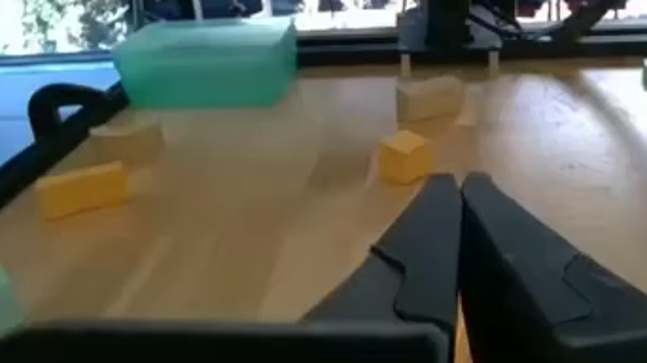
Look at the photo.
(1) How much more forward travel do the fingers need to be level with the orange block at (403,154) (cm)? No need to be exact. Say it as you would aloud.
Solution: Thirty-four centimetres.
